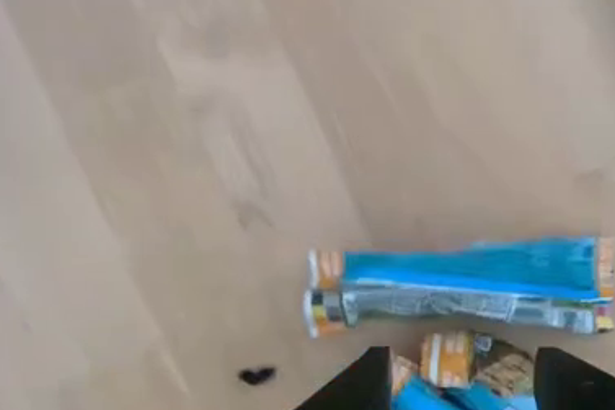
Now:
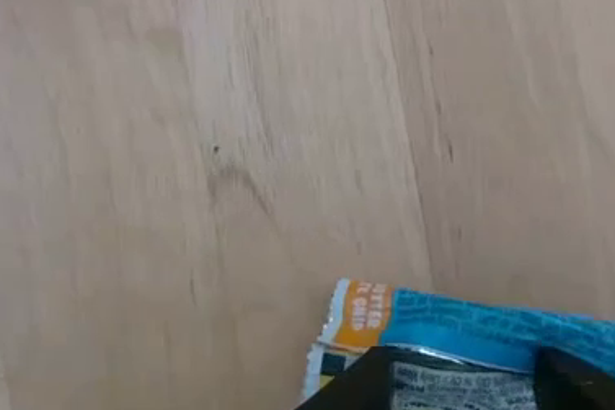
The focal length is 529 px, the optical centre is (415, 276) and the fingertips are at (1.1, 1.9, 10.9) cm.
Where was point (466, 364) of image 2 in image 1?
[394, 284]
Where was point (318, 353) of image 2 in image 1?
[309, 294]
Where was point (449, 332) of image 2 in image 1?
[381, 270]
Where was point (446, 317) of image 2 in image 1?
[378, 263]
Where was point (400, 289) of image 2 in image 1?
[347, 253]
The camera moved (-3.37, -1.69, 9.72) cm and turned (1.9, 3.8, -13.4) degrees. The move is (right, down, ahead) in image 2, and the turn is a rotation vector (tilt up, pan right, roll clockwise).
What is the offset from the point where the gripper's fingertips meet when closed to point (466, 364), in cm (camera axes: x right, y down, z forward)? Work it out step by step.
Match in image 1: (394, 284)
Lens distortion: small
Corrected for the turn = (394, 284) rotated by (-1.9, -3.8, 13.4) degrees = (356, 292)
Shift in x = 356 − 466 = -110 px
Pixels from centre = 356 − 415 = -59 px
Depth = (focal length × move right − pixels from centre × move ahead) / shift = (529 × (-3.37) − (-59) × 9.72) / (-110) = (-1782.73 − (-573.48)) / (-110) = -1209.25 / (-110) = 11.0 cm
Right of the camera = (x − centre x) × depth / focal length = (466 − 415) × 11.0 / 529 = 1.1 cm
Down from the camera = (y − centre y) × depth / focal length = (364 − 276) × 11.0 / 529 = 1.8 cm
Offset = (right, down, depth) − fingertips = (1.1, 1.8, 11.0) − (1.1, 1.9, 10.9) = (0.0, -0.1, 0.1) cm
Between the fingers? yes
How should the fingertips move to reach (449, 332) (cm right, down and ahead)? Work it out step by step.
Match in image 1: (381, 270)
Lens distortion: small
Corrected for the turn = (381, 270) rotated by (-1.9, -3.8, 13.4) degrees = (346, 276)
Shift in x = 346 − 449 = -103 px
Pixels from centre = 346 − 415 = -69 px
Depth = (focal length × move right − pixels from centre × move ahead) / shift = (529 × (-3.37) − (-69) × 9.72) / (-103) = (-1782.73 − (-670.68)) / (-103) = -1112.05 / (-103) = 10.8 cm
Right of the camera = (x − centre x) × depth / focal length = (449 − 415) × 10.8 / 529 = 0.7 cm
Down from the camera = (y − centre y) × depth / focal length = (332 − 276) × 10.8 / 529 = 1.1 cm
Offset = (right, down, depth) − fingertips = (0.7, 1.1, 10.8) − (1.1, 1.9, 10.9) = (-0.4, -0.8, -0.1) cm
Between the fingers? yes
